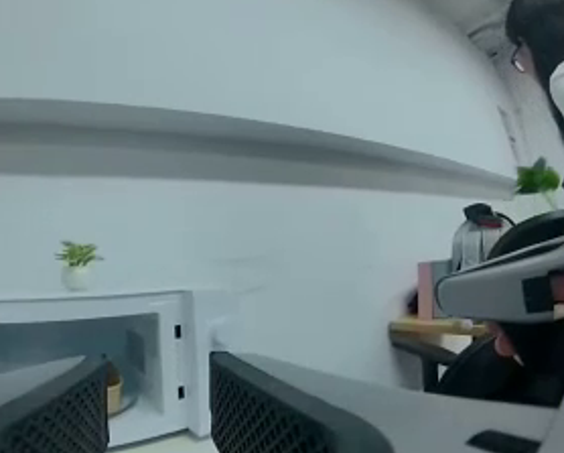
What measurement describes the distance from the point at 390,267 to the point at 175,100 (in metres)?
1.205

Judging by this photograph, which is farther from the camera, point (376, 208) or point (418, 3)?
point (418, 3)

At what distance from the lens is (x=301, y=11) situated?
124.4 centimetres

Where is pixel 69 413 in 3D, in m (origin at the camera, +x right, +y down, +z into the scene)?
(-0.058, 0.059, 0.070)

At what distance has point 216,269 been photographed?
37.35 inches

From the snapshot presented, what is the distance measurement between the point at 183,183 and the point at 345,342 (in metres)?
0.885

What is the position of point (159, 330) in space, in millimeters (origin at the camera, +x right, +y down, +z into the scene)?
(-184, 170, 451)

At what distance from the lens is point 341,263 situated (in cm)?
130.1

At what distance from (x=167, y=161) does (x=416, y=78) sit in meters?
1.613

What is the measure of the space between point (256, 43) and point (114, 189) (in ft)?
2.387

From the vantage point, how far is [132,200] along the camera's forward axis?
0.810 metres

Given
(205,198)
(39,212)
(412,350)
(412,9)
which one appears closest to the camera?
(39,212)

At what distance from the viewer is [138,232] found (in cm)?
81.0

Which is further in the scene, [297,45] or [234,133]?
[297,45]

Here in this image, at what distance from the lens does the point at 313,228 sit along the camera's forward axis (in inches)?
48.48

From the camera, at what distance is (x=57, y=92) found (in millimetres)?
570

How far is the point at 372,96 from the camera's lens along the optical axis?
4.555 feet

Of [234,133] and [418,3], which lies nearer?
[234,133]

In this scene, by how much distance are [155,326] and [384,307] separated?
1199mm

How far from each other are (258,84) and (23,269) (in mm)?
918

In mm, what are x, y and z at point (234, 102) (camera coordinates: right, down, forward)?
(-128, -377, 894)

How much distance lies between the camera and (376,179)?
1546 mm

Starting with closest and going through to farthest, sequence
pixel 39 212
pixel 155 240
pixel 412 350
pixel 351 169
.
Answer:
pixel 39 212 → pixel 155 240 → pixel 412 350 → pixel 351 169
